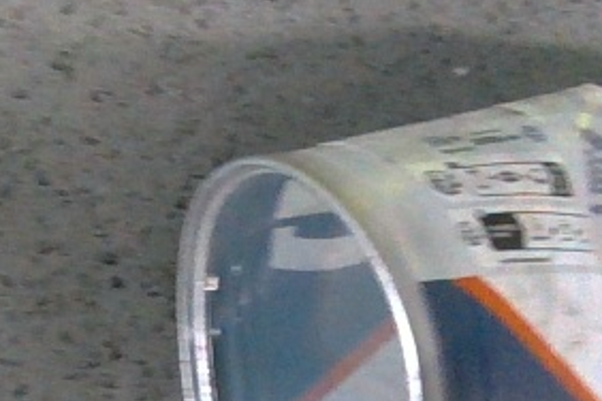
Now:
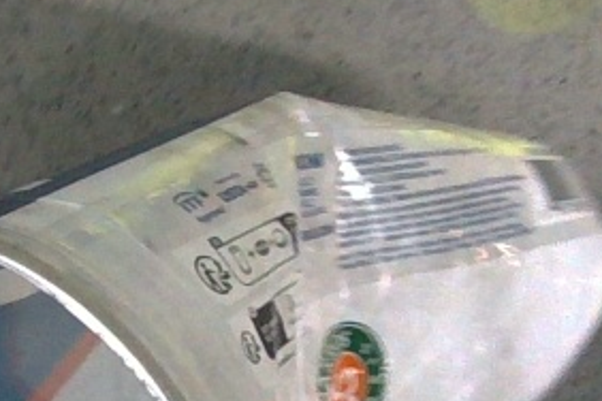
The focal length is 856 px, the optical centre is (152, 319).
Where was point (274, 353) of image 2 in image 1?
moved
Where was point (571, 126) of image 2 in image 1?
out of view
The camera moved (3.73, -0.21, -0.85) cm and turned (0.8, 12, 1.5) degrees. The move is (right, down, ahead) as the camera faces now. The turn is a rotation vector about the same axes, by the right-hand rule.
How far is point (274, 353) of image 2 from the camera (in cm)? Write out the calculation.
In image 1: it moved, so can't triangulate
Estimated depth ≈ 11.9 cm
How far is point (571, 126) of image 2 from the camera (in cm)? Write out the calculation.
In image 1: out of view, so can't triangulate
Estimated depth ≈ 33.9 cm
